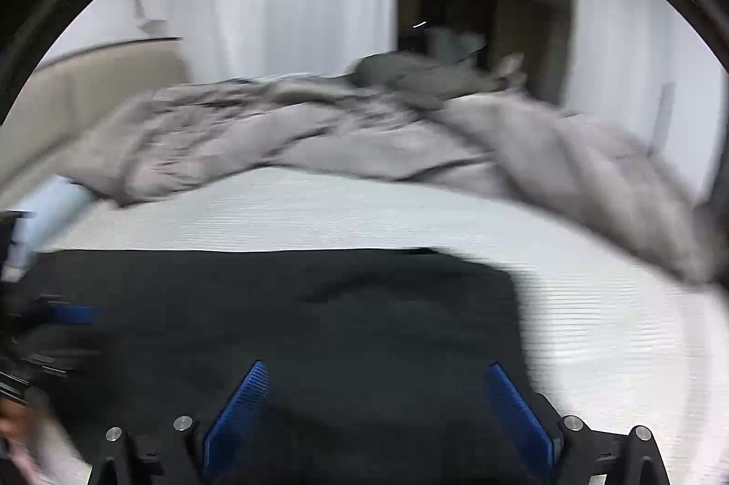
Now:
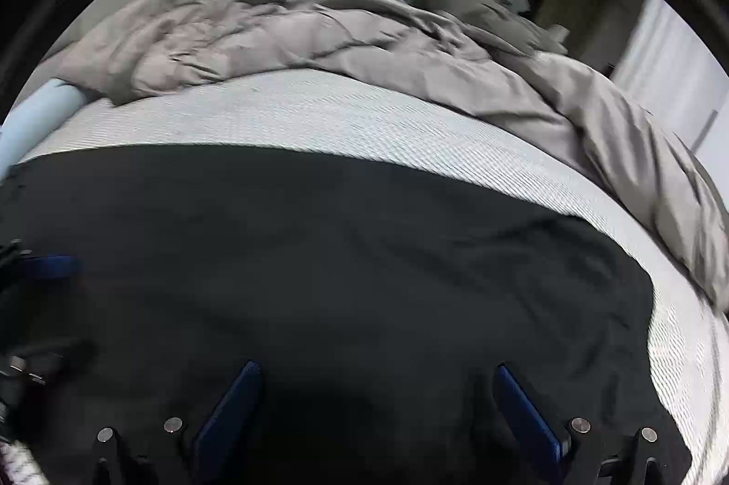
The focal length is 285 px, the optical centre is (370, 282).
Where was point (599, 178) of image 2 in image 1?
[524, 199]
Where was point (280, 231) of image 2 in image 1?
[217, 300]
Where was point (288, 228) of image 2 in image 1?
[222, 298]
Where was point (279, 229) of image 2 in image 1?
[217, 299]
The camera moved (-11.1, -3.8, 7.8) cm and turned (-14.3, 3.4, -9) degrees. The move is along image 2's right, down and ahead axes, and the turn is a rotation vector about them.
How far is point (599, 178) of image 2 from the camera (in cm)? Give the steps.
In image 1: (524, 199)
Lens distortion: too large to triangulate
Depth: about 36.0 cm
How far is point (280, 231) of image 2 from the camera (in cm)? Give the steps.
In image 1: (217, 300)
Lens distortion: too large to triangulate
Depth: about 16.2 cm
